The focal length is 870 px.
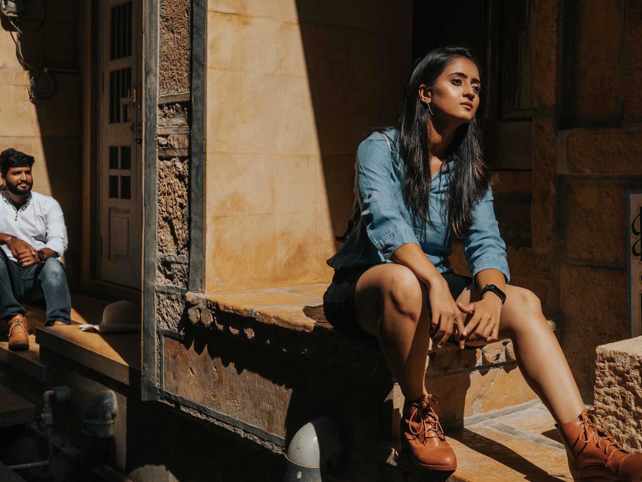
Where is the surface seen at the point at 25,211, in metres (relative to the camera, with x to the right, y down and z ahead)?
(-2.42, -0.24, 7.02)

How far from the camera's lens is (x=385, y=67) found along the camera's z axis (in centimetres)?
514

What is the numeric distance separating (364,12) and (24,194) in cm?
349

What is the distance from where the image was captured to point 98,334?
6.02m

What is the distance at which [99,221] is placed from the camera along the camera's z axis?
8060 mm

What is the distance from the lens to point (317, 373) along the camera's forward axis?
3.77 metres

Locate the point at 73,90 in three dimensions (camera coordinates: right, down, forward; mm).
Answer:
(-2358, -1430, 8135)

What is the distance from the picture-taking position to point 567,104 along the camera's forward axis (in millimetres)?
3824

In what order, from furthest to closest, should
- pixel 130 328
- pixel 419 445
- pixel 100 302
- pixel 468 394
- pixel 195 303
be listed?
pixel 100 302
pixel 130 328
pixel 195 303
pixel 468 394
pixel 419 445

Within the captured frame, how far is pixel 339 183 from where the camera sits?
501cm

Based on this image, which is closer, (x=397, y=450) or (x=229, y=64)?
(x=397, y=450)

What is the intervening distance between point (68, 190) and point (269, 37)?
4.13 m

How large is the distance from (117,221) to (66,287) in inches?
52.2

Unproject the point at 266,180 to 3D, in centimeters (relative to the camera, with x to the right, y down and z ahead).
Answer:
(-29, -33, 469)

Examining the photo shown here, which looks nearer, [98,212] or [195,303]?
[195,303]

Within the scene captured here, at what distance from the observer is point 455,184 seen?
10.9ft

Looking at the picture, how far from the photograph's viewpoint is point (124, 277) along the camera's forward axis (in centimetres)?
766

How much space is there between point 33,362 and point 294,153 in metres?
2.77

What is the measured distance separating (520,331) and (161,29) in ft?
9.22

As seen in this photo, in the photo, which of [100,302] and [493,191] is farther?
[100,302]

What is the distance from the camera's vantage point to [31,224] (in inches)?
276

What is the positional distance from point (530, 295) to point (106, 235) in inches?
224

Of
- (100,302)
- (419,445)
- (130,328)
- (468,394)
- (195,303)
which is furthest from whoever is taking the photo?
(100,302)
